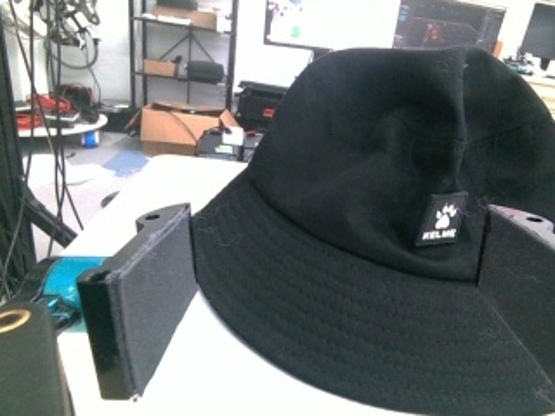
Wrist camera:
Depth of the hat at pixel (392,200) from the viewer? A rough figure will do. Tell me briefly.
The z-distance from the camera to the hat at pixel (392,200) is 0.21m.

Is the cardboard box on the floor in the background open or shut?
The cardboard box is open.

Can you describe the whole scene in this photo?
A black bucket hat with a small white logo patch rests on a white surface, with dark gripper jaws on either side of it. Behind it is a cluttered workspace with a shelving unit, a cardboard box, screens and hanging cables.

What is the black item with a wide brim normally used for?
Shading the head from the sun

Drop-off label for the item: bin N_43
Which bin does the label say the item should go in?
The label says it should go in bin N_43.

